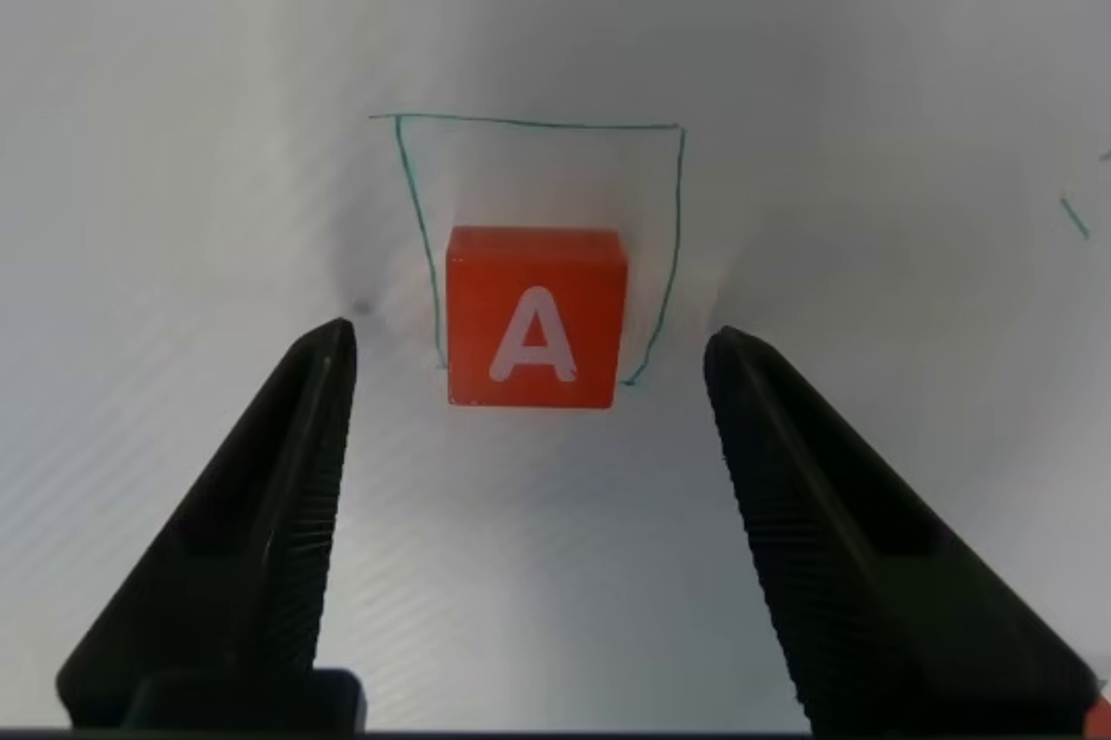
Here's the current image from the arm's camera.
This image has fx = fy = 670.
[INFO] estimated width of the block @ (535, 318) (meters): 0.030
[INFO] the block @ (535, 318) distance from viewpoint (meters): 0.113
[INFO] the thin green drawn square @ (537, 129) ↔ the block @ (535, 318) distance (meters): 0.032
